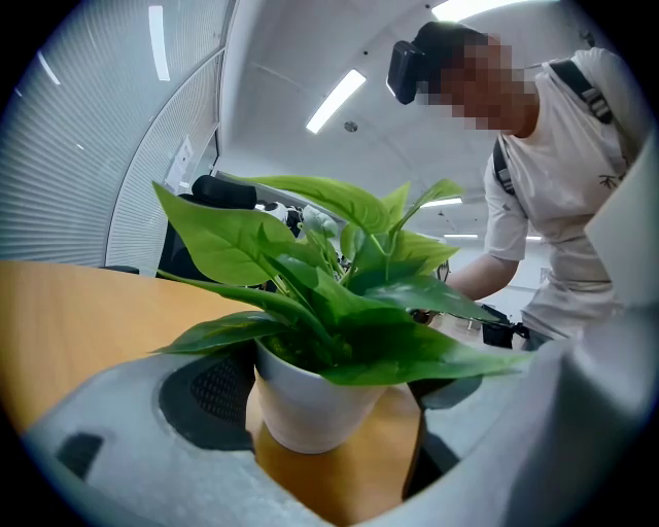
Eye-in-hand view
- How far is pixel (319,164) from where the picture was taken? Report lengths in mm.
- Approximately 3260 millimetres.
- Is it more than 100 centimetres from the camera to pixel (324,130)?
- yes
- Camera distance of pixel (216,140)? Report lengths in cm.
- I'd estimate 177.6 centimetres.
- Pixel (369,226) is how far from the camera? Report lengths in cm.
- That's 11.1 centimetres.
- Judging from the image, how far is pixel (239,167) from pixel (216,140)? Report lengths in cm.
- Roughly 74.3 centimetres in a straight line.
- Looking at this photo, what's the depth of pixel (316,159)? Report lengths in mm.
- Its depth is about 3174 millimetres.
